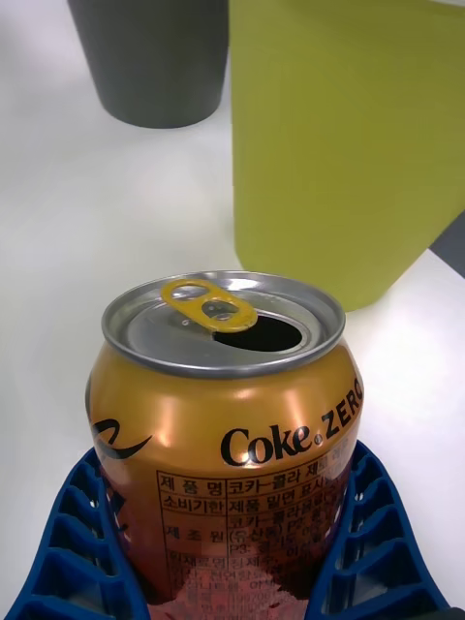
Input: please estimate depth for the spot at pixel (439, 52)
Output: around 14.5 centimeters
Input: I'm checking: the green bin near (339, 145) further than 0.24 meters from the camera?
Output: no
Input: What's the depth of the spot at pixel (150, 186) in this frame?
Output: around 41.5 centimeters
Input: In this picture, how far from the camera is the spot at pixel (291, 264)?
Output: around 29.1 centimeters
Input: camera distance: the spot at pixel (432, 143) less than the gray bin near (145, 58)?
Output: yes
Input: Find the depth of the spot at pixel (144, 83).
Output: around 42.1 centimeters
